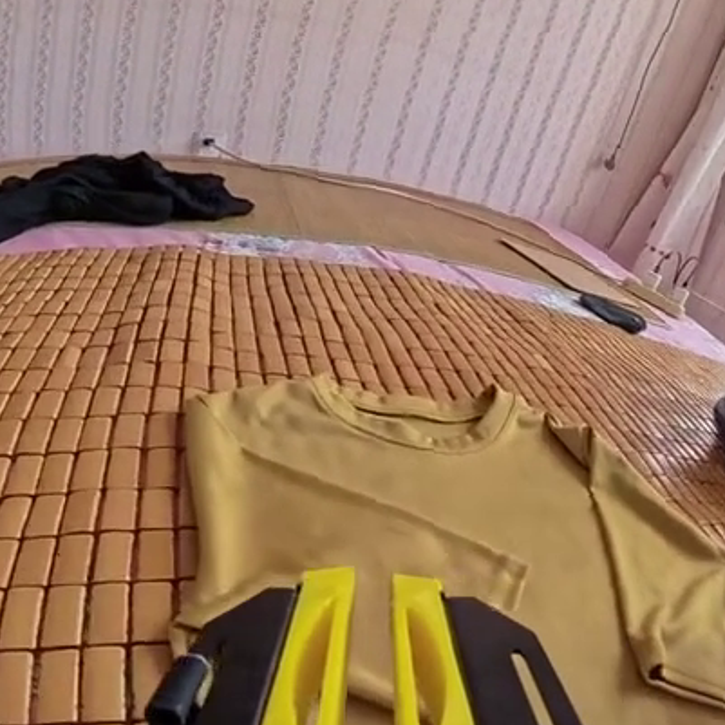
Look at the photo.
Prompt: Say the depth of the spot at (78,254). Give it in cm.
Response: 77.9 centimetres.

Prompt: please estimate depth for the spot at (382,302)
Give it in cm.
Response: 81.6 centimetres.

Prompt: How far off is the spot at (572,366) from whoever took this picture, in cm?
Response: 79.0 centimetres.

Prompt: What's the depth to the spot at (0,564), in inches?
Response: 10.3 inches.

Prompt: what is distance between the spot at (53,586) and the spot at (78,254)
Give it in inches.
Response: 26.2 inches.

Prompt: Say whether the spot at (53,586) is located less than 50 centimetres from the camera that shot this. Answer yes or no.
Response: Yes.

